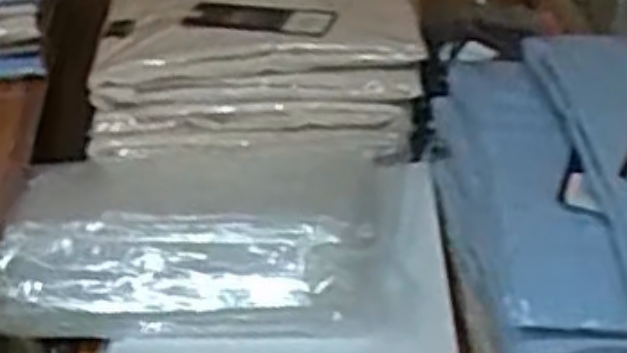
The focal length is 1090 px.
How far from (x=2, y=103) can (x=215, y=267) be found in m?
0.445

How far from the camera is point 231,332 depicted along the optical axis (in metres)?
0.683

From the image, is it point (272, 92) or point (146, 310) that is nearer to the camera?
point (146, 310)

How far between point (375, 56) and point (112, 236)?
0.260 metres

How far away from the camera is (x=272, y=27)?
0.864m

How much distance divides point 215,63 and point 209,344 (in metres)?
0.255

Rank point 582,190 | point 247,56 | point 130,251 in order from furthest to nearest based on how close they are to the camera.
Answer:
point 247,56, point 130,251, point 582,190

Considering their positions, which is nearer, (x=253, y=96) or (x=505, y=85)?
(x=505, y=85)

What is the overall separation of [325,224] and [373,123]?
17.2 cm

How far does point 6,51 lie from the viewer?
40.68 inches

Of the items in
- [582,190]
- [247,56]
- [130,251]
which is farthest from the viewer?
[247,56]

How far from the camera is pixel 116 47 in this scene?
2.932 feet

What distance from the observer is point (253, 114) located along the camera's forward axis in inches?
34.04

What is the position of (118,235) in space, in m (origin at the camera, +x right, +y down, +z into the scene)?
(-0.128, 0.038, 0.703)

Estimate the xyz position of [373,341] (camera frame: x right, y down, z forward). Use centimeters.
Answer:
(3.7, 10.1, 67.0)

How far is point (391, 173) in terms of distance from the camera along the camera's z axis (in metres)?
0.842

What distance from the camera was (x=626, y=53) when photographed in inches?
29.31

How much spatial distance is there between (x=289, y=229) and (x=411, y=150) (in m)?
0.185

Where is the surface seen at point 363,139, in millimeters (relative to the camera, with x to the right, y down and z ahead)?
(38, -29, 863)

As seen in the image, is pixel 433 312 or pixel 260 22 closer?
pixel 433 312

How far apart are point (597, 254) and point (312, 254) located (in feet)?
0.587

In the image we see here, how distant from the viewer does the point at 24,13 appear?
101.6 cm

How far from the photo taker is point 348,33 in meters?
0.840
